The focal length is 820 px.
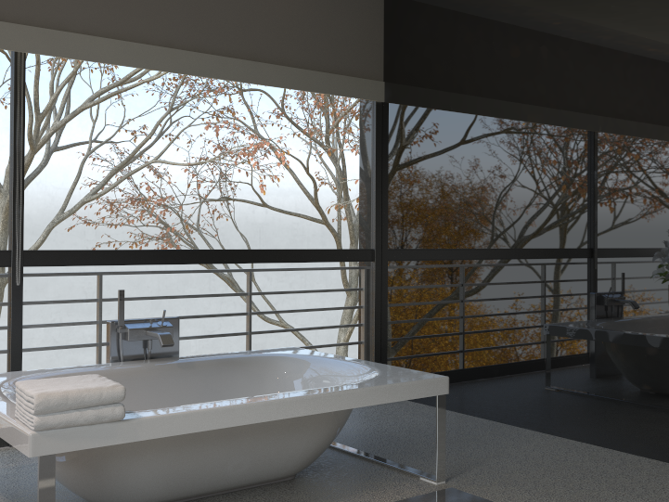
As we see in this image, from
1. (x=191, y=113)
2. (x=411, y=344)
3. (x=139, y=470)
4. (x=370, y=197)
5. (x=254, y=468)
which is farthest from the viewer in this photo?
(x=370, y=197)

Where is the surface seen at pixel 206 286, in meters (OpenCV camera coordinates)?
(-1.07, 0.29, 6.88)

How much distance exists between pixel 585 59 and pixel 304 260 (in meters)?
2.28

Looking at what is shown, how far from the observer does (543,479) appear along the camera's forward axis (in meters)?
4.01

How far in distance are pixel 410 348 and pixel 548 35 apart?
2348mm

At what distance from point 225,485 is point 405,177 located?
9.61ft

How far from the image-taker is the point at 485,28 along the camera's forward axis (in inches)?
209

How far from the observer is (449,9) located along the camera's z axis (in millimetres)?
5561

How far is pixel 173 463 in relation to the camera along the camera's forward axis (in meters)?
3.38

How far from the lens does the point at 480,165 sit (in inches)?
211

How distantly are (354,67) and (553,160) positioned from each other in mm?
1772

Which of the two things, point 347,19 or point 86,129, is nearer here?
point 347,19

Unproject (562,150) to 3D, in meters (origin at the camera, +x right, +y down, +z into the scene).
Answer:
(1.34, -0.59, 4.82)

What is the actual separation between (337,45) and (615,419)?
3.14 meters

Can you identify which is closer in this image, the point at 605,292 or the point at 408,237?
the point at 605,292

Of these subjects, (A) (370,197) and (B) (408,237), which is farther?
(A) (370,197)

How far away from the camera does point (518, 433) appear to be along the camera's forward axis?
4939mm

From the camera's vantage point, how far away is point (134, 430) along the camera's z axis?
2992 millimetres

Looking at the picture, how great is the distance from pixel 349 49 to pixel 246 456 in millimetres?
3339

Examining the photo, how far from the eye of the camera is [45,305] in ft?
19.8

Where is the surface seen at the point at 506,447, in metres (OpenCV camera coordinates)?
(0.96, 1.09, 4.61)

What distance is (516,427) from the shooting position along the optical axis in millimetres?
5106

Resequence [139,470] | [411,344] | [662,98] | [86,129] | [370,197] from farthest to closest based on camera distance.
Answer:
[370,197]
[86,129]
[411,344]
[662,98]
[139,470]
